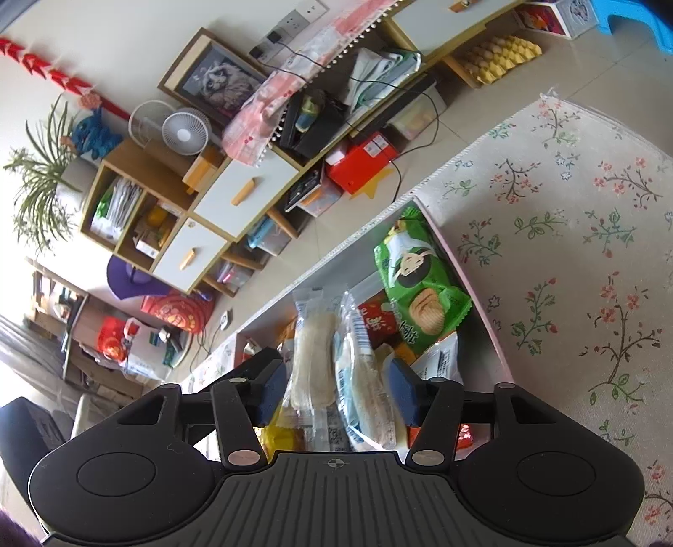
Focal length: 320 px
width of the green pack in scene: 46 millimeters
the green pack depth estimate: 195 millimeters
